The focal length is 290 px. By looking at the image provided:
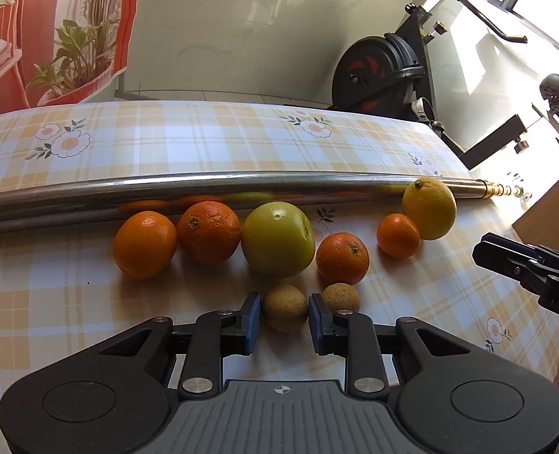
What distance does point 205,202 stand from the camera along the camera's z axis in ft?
0.553

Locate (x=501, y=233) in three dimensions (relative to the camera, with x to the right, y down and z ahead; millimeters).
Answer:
(342, 9, 353)

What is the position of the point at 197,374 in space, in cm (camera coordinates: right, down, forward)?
(-2.1, 3.7, 6.5)

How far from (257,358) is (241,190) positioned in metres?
0.109

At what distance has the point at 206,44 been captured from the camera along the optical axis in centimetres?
103.2

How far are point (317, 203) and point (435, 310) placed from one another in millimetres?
139

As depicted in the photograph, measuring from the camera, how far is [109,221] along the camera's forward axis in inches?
6.63

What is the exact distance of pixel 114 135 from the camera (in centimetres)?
22.5

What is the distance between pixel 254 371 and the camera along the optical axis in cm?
14.9

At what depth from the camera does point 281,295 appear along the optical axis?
0.153 metres

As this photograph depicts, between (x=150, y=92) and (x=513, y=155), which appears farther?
(x=150, y=92)

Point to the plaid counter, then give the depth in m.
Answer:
(55, 298), 0.129 m

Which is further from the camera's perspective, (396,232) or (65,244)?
(396,232)

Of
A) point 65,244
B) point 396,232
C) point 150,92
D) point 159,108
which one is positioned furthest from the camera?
point 150,92

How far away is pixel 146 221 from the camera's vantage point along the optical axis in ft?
0.485

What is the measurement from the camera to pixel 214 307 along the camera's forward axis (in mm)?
165

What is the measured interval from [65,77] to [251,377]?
33.30 inches

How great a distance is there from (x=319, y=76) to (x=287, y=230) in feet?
4.780

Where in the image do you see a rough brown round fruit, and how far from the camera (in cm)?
[285, 307], 14.7 cm
